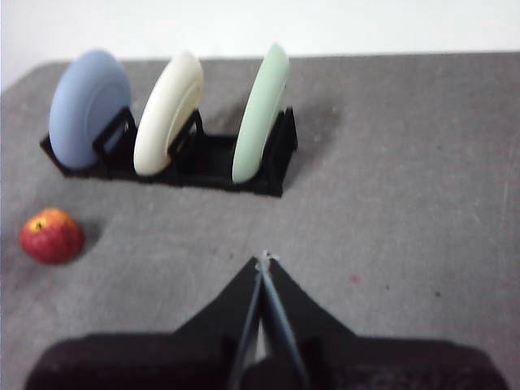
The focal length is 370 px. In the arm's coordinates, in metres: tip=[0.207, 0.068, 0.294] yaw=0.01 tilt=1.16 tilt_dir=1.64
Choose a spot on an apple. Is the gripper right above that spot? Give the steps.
Apple: at (51, 237)
Where the gripper would land: below the picture
Error right in the picture ≈ -0.313 m
Error up in the picture ≈ 0.222 m
Picture right, in the arm's axes = (cos(yaw), sin(yaw)) = (cos(0.01), sin(0.01)) = (1.000, 0.010)
Picture up, in the arm's axes = (-sin(yaw), cos(yaw)) = (-0.010, 1.000)
Move = error right × picture right + error up × picture up = -0.313 × (1.000, 0.010) + 0.222 × (-0.010, 1.000) = (-0.315, 0.219) m
Target = tip + move = (0.207, 0.068) + (-0.315, 0.219) = (-0.108, 0.287) m
Distance to move = √((-0.315)² + 0.219²) = 0.384 m
Lined up (within 0.02 m)? 0.384 ≥ 0.02, so no
